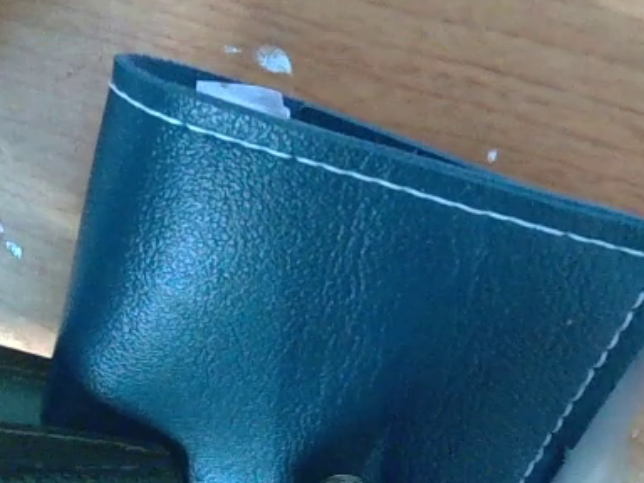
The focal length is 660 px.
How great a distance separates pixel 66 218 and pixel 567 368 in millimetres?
99

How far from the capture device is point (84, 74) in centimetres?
12.3

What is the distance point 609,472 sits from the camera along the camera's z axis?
96 millimetres

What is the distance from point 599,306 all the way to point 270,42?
0.211 ft

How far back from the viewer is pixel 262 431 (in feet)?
0.291

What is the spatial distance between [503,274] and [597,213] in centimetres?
1.2

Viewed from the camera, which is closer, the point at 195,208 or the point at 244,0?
the point at 195,208

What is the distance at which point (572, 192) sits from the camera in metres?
0.092

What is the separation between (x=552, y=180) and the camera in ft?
0.303

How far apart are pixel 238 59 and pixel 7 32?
0.052 metres

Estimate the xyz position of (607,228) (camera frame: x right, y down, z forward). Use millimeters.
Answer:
(31, -1, 71)

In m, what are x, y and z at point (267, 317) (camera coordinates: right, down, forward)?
(-0.007, 0.010, 0.082)

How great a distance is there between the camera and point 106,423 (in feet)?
0.300

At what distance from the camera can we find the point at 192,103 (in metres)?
0.072

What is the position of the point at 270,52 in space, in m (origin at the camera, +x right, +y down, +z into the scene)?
(-0.008, -0.030, 0.107)

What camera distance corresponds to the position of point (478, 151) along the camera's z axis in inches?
3.79

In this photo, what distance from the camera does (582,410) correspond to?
0.079 m

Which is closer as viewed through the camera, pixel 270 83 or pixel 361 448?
pixel 361 448

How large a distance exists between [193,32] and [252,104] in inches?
1.42

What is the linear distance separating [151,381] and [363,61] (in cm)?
5.6
